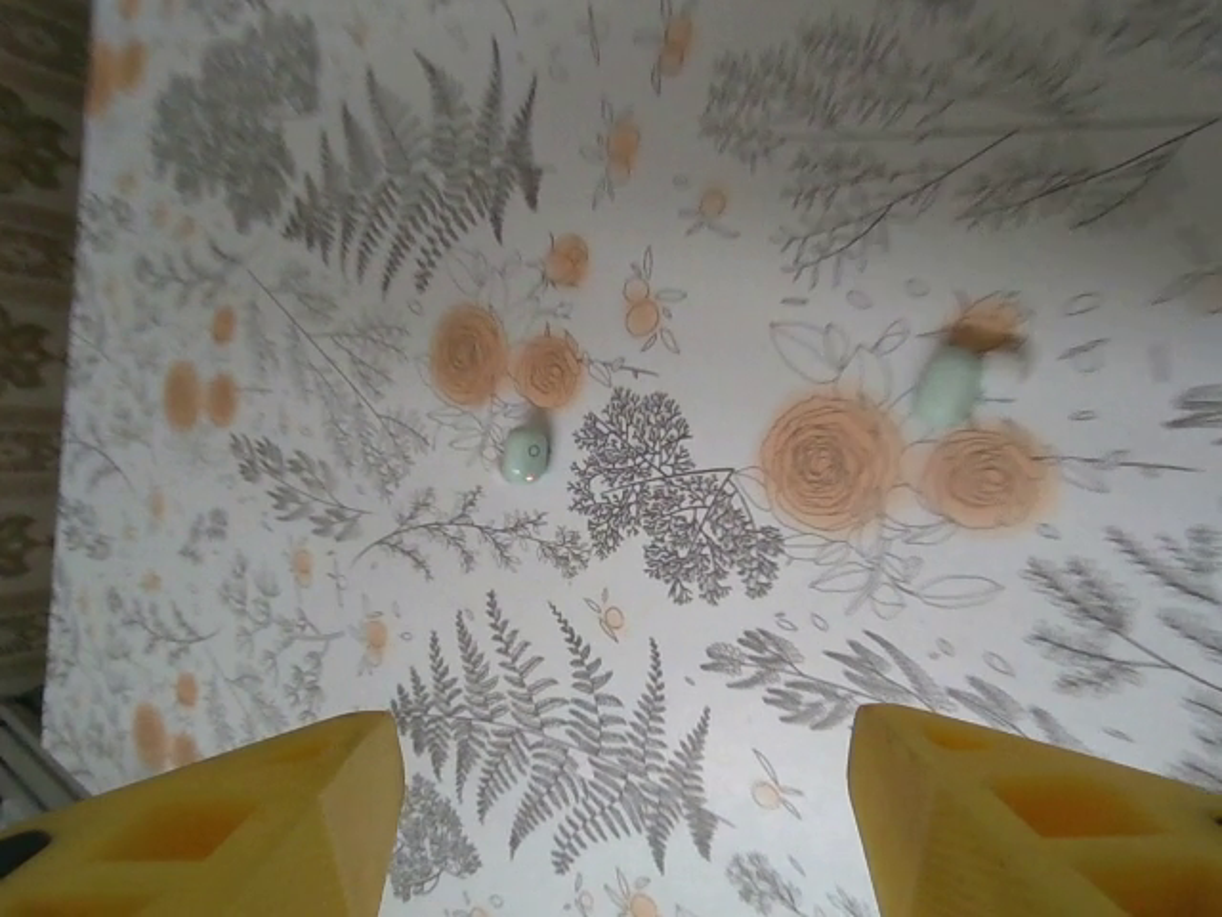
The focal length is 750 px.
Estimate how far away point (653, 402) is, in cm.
24.8
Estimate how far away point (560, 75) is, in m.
0.267
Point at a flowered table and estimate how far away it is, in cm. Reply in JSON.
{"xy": [287, 230], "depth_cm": 35.5}
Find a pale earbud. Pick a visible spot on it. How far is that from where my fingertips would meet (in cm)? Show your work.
Where the fingertips would meet: at (626, 742), depth ≈ 9.3 cm
Pale earbud: at (526, 449), depth ≈ 27.0 cm
Forward = object depth − fingertip depth = 27.0 − 9.3 = 17.7 cm
Right of the fingertips ≈ -3.4 cm
Down from the fingertips ≈ -3.8 cm
Straight-line distance = √(forward² + right² + down²) = √(17.7² + (-3.4)² + (-3.8)²) = 18.4 cm
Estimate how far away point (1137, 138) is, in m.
0.176
